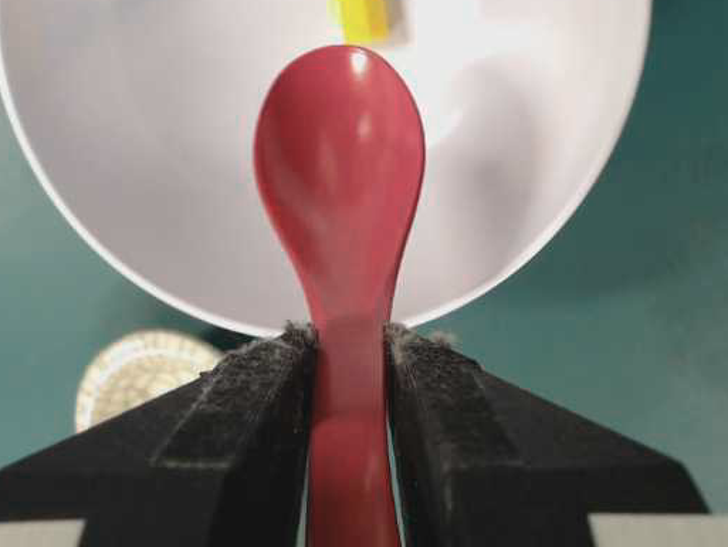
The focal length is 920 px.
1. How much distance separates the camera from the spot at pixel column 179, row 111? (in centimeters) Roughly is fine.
Roughly 25 cm.
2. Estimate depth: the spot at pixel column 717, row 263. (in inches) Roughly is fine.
Roughly 10 in.
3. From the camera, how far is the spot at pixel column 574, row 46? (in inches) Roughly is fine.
Roughly 9 in.
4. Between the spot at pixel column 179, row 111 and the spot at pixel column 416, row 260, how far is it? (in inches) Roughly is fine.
Roughly 3 in.
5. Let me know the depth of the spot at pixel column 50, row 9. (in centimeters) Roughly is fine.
Roughly 23 cm.
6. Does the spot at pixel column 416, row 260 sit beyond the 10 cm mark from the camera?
Yes.
